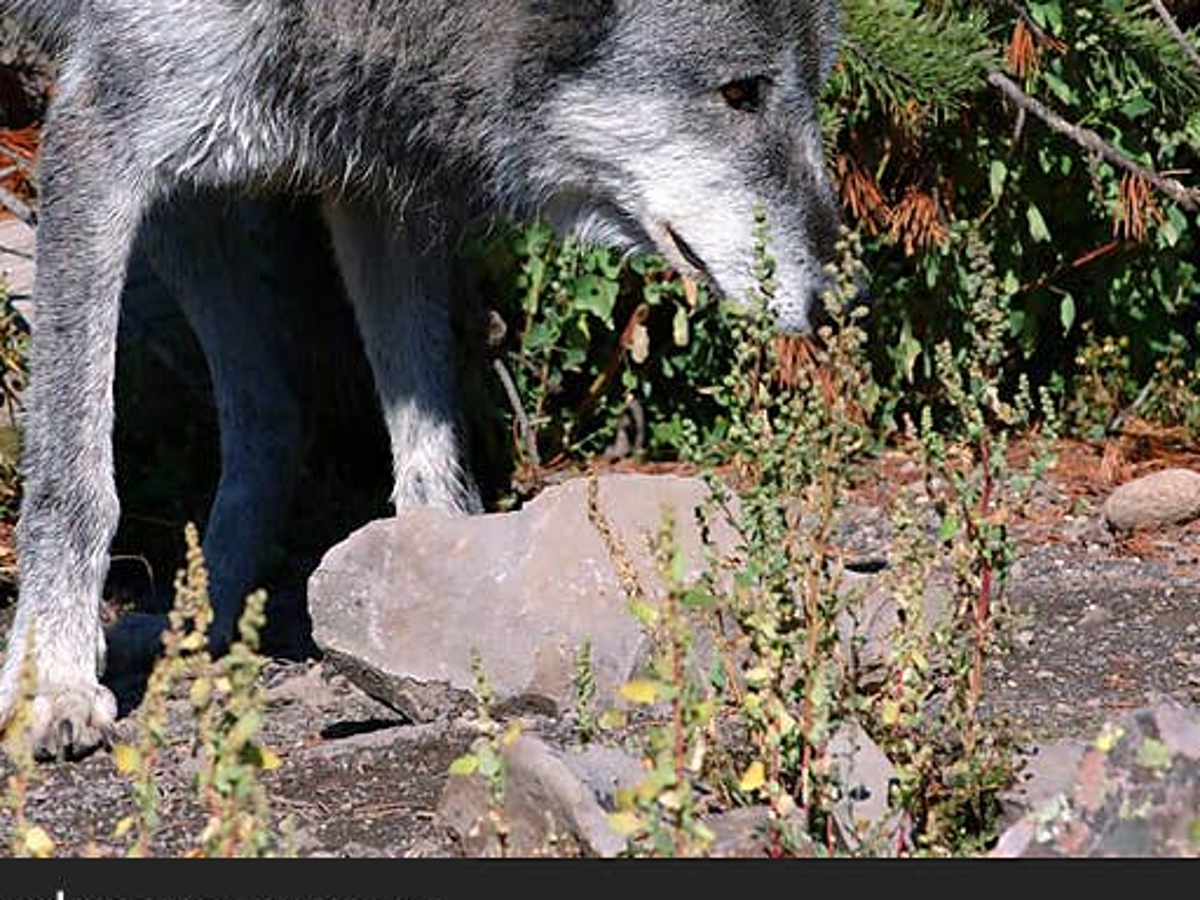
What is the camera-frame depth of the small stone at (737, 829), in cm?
769.9
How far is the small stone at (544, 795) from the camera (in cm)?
781.2
